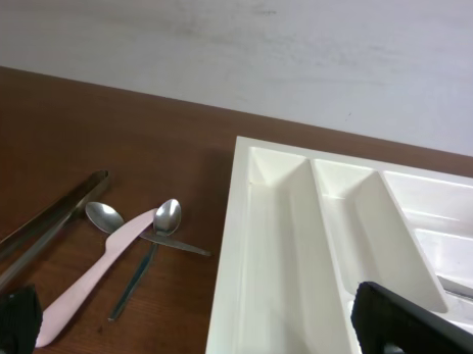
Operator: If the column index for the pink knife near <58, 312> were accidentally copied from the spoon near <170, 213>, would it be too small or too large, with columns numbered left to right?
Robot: too large
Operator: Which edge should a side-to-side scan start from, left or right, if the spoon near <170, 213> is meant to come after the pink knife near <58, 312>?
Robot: left
